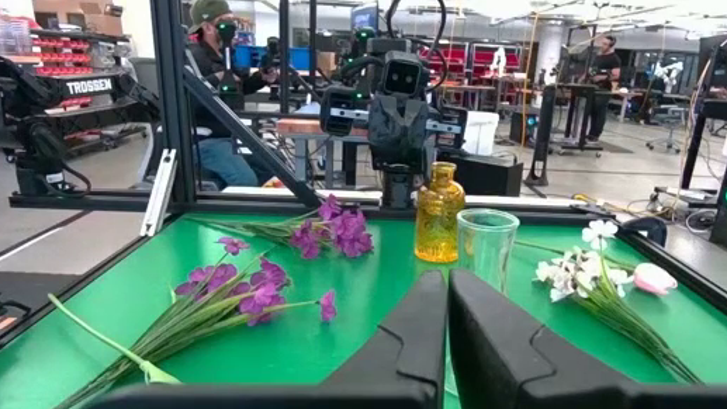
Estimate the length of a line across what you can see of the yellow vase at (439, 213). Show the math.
Actual span ≈ 13.2 cm
Endpoints: (437, 262), (443, 162)
Apparent span = √((443 - 437)² + (262 - 162)²) = 100 px
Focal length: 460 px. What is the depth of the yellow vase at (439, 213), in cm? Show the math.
Depth = focal length × actual span / apparent span = 460 × 13.2 / 100 = 60.7 cm
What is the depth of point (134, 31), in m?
4.847
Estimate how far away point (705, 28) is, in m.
4.750
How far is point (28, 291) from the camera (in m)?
0.477
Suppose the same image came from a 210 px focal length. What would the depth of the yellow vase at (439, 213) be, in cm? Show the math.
Depth = focal length × actual span / apparent span = 210 × 13.2 / 100 = 27.7 cm
